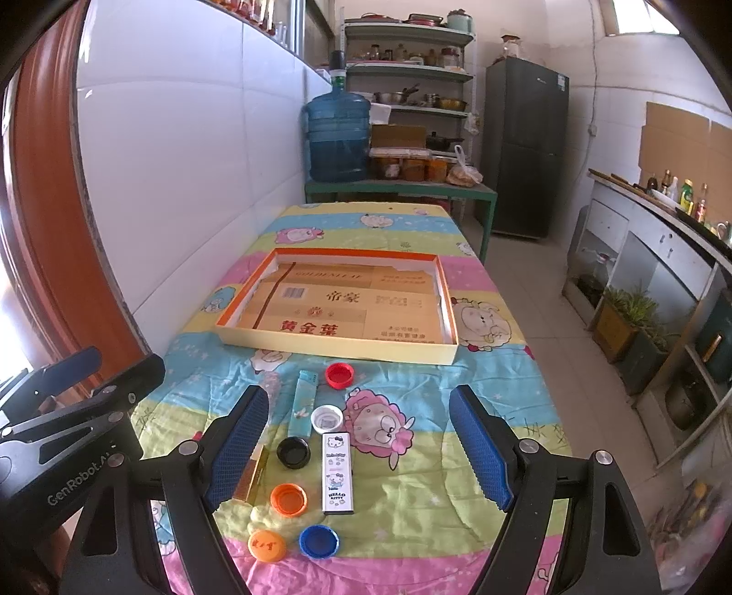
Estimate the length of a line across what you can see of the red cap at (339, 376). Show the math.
Actual size ≈ 3.1 cm
Opposite edges: (325, 376), (353, 376)
Size in pixels = 353 - 325 = 28 px
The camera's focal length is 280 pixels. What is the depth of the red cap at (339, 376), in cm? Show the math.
Depth = focal length × actual size / size in pixels = 280 × 3.1 / 28 = 31.0 cm
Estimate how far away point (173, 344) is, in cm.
34.4
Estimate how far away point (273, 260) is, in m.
0.497
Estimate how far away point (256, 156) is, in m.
0.595
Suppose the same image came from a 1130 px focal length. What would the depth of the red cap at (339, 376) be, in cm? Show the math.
Depth = focal length × actual size / size in pixels = 1130 × 3.1 / 28 = 125.1 cm
